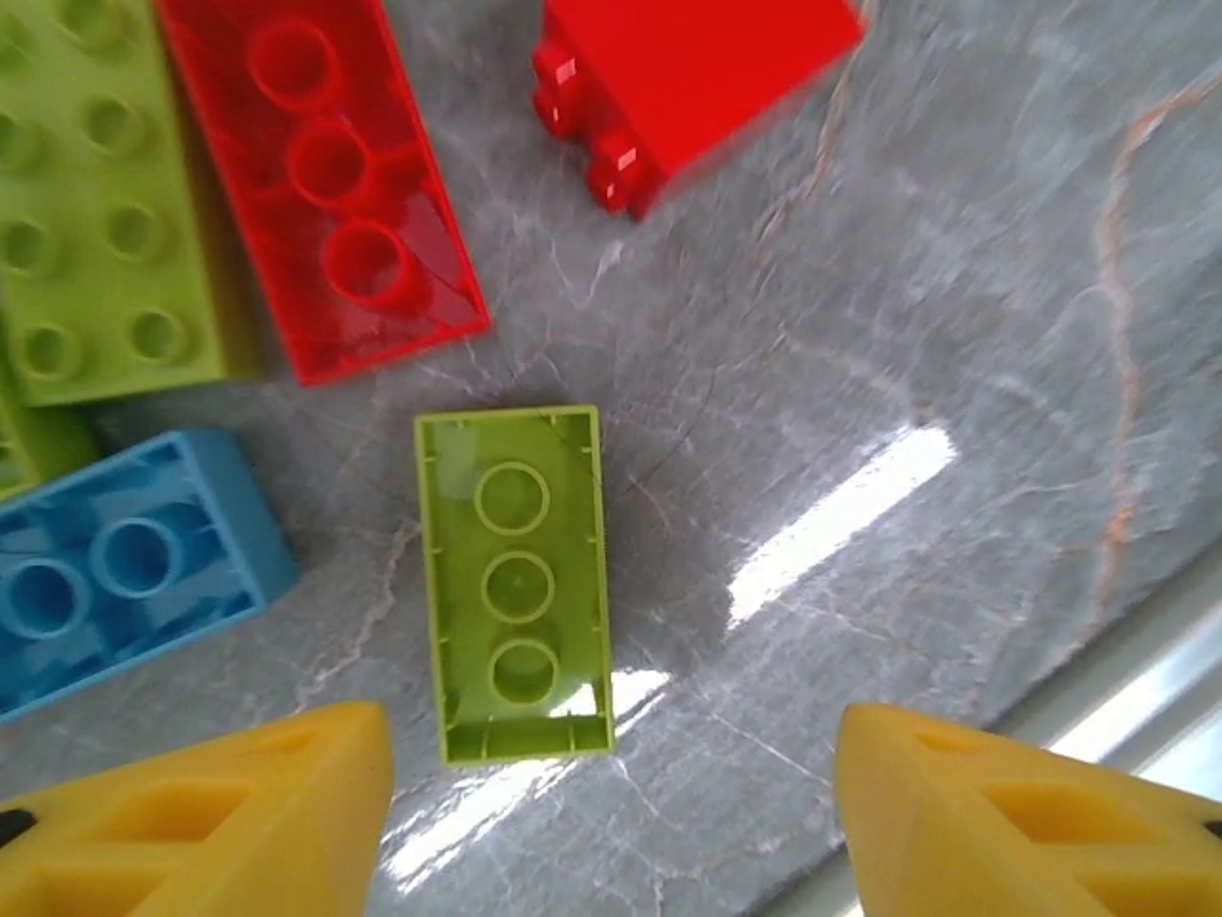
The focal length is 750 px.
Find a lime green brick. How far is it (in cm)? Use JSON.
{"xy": [510, 478], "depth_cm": 13.6}
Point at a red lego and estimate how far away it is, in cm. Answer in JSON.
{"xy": [298, 90], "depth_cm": 12.0}
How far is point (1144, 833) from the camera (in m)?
0.062
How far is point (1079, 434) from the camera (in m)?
0.154
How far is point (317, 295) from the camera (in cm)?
12.4
